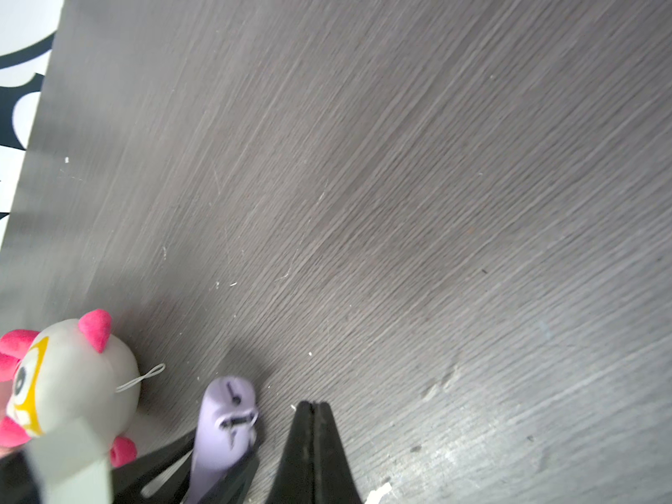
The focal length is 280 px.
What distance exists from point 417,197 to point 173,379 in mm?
273

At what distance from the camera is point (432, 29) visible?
0.492 ft

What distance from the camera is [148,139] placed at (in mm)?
265

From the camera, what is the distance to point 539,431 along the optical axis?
13.9 cm

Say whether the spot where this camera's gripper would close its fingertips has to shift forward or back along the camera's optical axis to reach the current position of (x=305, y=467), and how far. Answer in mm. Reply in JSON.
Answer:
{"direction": "back", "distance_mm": 27}

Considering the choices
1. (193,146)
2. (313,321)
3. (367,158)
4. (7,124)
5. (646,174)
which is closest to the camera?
(646,174)

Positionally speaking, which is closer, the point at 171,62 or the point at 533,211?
the point at 533,211

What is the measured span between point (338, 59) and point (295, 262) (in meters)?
0.122

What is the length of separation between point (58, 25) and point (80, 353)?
38.7 centimetres

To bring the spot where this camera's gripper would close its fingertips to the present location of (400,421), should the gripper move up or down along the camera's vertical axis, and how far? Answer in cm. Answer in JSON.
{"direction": "down", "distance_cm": 4.2}

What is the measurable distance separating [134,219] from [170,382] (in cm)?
16.0

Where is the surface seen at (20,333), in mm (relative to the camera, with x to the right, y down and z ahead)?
(-319, 77, 265)

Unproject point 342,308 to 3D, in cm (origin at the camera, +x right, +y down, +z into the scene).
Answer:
(0.4, 3.4, 18.1)

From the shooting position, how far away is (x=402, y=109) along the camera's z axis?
0.159m

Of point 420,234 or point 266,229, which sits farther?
point 266,229

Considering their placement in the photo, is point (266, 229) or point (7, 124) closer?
point (266, 229)

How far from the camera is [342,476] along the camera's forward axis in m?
0.066

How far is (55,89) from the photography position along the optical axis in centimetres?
35.5

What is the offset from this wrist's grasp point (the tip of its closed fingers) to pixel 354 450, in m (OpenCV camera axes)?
(0.016, 0.069, 0.089)

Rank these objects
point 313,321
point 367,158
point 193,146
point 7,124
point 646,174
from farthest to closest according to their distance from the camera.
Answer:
point 7,124
point 193,146
point 313,321
point 367,158
point 646,174

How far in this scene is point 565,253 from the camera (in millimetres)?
131

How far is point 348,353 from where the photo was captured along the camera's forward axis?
0.594ft

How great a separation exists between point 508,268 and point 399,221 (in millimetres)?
57

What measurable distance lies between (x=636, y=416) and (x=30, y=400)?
14.87 inches

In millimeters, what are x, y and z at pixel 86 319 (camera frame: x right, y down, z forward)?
(-227, 57, 242)

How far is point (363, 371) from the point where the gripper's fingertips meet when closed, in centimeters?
8.7

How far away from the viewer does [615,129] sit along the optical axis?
4.82 inches
